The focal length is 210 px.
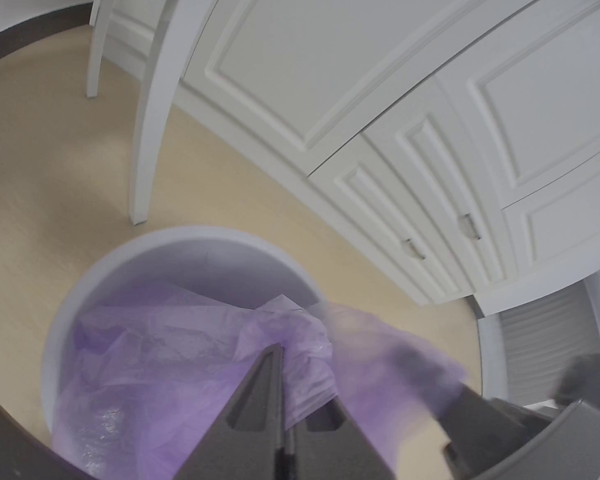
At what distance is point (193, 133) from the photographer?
46.6 centimetres

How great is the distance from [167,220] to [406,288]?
0.857 meters

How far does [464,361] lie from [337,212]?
1.492 metres

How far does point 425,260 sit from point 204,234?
2.334ft

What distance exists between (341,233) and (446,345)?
99.3cm

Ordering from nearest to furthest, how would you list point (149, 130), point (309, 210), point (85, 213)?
point (149, 130) < point (85, 213) < point (309, 210)

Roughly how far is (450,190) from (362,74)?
13.09 inches

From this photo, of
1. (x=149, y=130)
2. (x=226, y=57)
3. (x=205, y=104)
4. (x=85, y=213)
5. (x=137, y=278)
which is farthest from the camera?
(x=205, y=104)

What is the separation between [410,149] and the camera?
417 mm

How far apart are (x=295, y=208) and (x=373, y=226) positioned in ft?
0.765

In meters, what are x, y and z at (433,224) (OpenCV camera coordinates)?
(0.371, -0.043, 0.544)

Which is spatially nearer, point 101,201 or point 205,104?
point 101,201

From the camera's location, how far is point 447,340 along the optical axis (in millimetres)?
1036

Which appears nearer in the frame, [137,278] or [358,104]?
[137,278]

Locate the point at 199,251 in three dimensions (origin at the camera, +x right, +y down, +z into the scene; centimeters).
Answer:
(-7.6, 0.9, 15.1)

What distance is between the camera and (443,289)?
75.0 cm

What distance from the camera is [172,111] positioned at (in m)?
0.443

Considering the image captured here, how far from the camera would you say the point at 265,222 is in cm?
51.0

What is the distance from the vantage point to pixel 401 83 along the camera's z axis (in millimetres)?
327

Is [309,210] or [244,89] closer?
[244,89]

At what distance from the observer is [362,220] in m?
0.612

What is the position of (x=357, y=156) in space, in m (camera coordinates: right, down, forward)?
(0.135, -0.191, 0.469)

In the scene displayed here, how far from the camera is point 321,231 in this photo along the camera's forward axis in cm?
63.5
